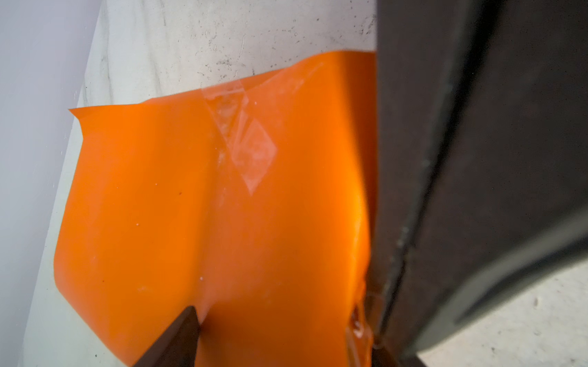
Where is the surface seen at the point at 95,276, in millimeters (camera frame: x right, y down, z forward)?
(-112, 49, 125)

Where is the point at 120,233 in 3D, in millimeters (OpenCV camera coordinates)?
(-93, 25, 120)

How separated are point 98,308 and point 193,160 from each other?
9.6 cm

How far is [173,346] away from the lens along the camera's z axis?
71mm

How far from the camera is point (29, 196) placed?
32.1cm

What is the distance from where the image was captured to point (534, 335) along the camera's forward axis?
10.9cm

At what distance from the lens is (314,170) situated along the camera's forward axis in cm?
6.5

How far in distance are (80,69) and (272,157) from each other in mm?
465

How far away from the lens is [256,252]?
7.6 cm

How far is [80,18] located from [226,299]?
0.499m

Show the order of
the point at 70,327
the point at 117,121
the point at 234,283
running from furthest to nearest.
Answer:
the point at 70,327, the point at 117,121, the point at 234,283

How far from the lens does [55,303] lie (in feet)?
0.948

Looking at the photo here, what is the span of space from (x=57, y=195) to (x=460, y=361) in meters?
0.492

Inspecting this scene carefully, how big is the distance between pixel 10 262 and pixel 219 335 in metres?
0.447

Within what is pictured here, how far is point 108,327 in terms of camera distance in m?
0.114

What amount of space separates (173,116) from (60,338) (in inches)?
13.83

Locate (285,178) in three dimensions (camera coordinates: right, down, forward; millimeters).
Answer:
(-3, -1, 71)

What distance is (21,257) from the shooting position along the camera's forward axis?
0.319 meters

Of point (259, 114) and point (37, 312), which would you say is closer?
point (259, 114)

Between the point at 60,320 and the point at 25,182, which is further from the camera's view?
the point at 25,182

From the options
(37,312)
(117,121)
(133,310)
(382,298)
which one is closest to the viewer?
(382,298)

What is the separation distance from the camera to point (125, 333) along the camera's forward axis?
0.356 ft

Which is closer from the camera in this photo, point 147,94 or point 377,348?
point 377,348
